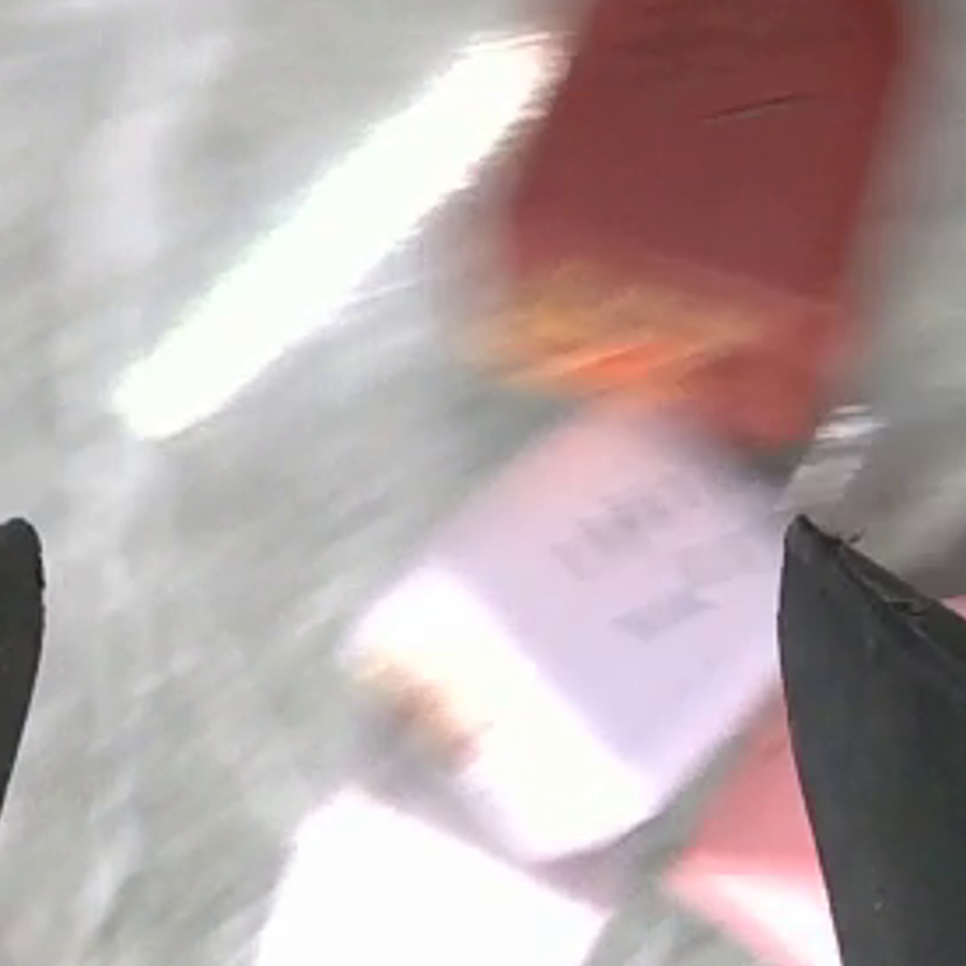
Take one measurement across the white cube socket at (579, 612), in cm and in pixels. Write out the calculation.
Actual size ≈ 5.5 cm
Opposite edges: (472, 505), (717, 750)
Apparent size = √((717 − 472)² + (750 − 505)²) = 346 px
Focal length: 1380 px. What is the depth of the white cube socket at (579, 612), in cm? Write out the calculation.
Distance from the camera = focal length × actual size / apparent size = 1380 × 5.5 / 346 = 21.9 cm
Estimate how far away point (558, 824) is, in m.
0.228
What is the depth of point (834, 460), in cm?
27.0
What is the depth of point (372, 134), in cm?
27.2
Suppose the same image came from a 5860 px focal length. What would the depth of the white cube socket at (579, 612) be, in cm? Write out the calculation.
Distance from the camera = focal length × actual size / apparent size = 5860 × 5.5 / 346 = 93.2 cm
